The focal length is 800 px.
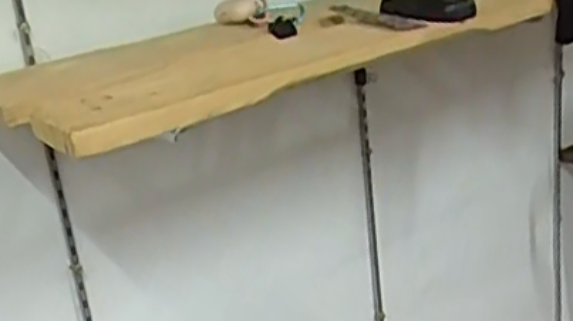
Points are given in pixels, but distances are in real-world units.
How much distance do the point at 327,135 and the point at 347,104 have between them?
53mm

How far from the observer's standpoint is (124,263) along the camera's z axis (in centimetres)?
104.8

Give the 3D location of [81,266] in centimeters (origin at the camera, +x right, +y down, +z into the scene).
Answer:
(-25.9, 13.4, 100.3)

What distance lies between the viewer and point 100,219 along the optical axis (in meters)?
0.989

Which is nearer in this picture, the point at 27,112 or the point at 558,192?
the point at 27,112

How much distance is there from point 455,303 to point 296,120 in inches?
23.81

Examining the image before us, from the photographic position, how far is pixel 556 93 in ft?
5.123

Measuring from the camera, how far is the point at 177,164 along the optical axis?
98.9 cm

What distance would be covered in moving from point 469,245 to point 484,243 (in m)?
0.029

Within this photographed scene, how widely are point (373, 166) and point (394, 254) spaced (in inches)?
7.23

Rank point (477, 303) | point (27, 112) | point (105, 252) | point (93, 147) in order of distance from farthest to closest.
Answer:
1. point (477, 303)
2. point (105, 252)
3. point (27, 112)
4. point (93, 147)

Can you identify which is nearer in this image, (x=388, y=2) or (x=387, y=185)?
(x=388, y=2)

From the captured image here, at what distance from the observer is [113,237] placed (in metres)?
1.019

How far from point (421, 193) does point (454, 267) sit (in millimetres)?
183

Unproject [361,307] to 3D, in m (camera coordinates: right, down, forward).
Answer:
(0.123, 0.241, 1.315)

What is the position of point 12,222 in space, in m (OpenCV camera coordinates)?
(-0.323, 0.073, 0.930)

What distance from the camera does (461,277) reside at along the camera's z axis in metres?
1.466

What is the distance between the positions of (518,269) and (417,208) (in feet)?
1.058

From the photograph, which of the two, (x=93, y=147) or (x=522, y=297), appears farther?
(x=522, y=297)

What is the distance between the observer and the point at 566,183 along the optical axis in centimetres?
151.9

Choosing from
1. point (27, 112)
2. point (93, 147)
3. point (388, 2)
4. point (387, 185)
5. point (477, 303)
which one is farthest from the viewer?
point (477, 303)

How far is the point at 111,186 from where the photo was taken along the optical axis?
96.8 cm

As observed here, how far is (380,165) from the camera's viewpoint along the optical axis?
126.5 centimetres
